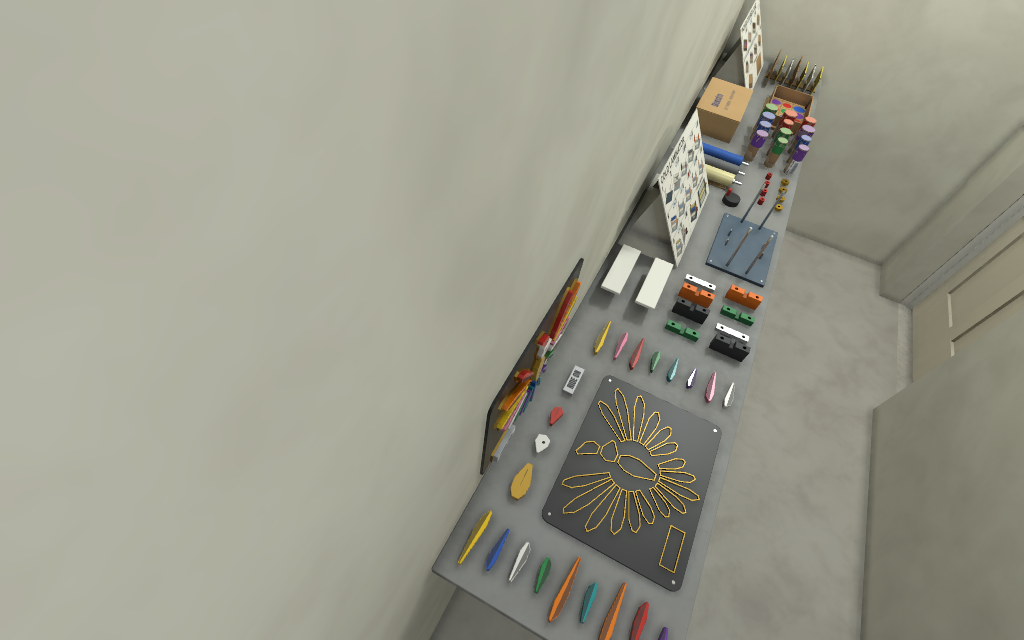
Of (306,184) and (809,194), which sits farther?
(809,194)

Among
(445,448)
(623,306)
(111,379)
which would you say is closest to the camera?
(111,379)

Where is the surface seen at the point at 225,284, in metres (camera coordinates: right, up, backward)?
(-0.105, 0.013, -0.182)

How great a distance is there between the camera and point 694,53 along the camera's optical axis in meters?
1.308

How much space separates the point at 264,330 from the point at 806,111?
8.222 feet

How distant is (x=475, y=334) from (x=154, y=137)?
1.307 feet

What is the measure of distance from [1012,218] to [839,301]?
74.0cm

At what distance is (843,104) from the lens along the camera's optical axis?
94.58 inches

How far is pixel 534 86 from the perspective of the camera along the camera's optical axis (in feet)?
1.232

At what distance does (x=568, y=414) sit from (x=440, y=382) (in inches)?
29.34

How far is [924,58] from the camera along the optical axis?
2.149 meters

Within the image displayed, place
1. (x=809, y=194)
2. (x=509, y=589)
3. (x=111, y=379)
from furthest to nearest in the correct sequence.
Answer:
(x=809, y=194)
(x=509, y=589)
(x=111, y=379)

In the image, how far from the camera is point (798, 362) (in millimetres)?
2397

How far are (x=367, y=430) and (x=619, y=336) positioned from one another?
3.430ft

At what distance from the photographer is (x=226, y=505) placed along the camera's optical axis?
24.3 centimetres

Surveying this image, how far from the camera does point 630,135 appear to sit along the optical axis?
91.0 cm

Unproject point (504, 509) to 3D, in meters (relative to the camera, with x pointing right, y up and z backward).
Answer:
(-0.016, -0.394, -1.037)

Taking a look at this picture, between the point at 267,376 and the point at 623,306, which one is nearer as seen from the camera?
the point at 267,376

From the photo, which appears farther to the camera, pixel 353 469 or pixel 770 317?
pixel 770 317

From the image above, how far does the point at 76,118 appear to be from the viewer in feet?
0.387

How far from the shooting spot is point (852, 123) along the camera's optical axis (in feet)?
8.005

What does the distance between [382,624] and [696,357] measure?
958mm

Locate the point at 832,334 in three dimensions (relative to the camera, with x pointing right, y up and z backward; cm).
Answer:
(162.4, -7.3, -252.3)
